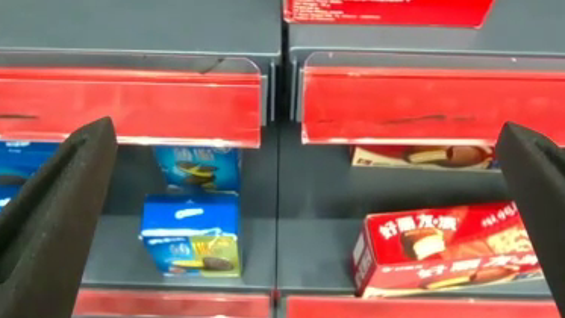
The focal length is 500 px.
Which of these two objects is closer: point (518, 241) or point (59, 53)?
point (59, 53)

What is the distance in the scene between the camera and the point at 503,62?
23.3cm

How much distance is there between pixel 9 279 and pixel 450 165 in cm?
63.9

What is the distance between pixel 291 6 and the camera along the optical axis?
0.230 meters

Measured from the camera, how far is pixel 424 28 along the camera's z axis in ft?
0.785

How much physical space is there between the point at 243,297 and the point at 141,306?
4.76 inches

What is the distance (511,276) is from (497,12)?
40.4 cm

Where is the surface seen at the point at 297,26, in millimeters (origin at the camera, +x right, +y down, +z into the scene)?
(7, -64, 238)

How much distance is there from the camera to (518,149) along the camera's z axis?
0.115m

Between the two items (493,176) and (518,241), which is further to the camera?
(493,176)

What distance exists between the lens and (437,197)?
0.642m

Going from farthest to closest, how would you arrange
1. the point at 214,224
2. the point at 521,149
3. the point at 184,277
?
1. the point at 184,277
2. the point at 214,224
3. the point at 521,149

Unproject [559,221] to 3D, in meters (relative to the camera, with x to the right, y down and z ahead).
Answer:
(0.055, 0.012, 0.099)

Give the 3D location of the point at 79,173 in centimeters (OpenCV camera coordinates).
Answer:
(-4.0, 0.3, 9.7)

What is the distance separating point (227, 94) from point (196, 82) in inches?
0.63

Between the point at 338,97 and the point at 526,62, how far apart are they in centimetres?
9.0

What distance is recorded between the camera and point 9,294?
0.072 meters

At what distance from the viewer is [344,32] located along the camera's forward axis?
236mm

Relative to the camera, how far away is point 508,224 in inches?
19.95

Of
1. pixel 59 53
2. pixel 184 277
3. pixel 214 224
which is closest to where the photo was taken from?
pixel 59 53

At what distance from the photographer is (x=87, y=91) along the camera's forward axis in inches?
9.26

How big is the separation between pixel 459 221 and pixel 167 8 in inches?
14.99

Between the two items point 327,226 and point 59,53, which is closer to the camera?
point 59,53
